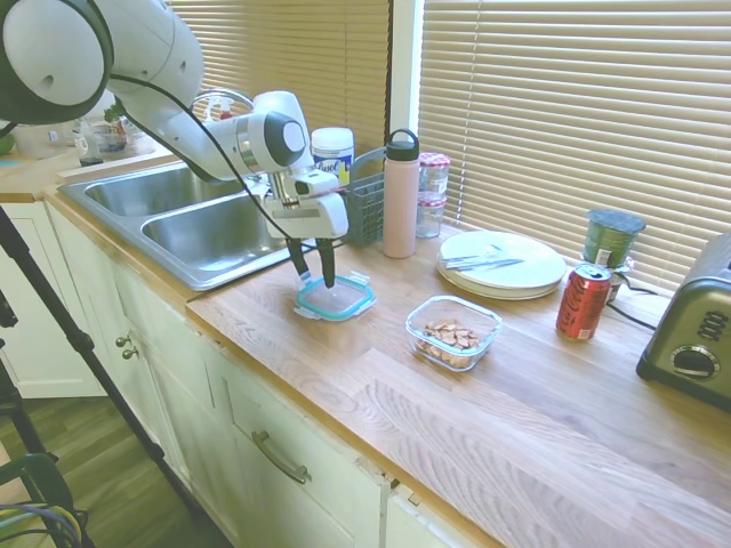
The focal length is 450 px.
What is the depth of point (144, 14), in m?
0.416
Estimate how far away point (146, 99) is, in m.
0.475
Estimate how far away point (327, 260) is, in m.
0.812
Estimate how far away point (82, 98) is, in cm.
33.3
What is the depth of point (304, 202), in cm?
77.0
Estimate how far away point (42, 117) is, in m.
0.319
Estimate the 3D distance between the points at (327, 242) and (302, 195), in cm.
9.5
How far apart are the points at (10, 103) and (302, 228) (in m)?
0.529
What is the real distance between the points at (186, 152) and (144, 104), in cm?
17.6
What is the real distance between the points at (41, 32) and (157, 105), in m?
0.199
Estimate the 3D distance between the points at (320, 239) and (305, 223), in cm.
4.0
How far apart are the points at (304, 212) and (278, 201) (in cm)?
7.3
